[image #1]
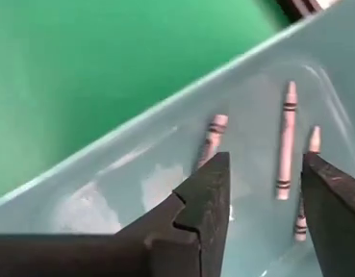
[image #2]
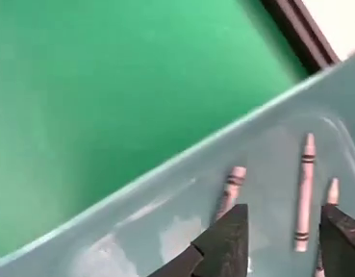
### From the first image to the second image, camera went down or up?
up

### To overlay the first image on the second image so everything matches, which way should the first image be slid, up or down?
down

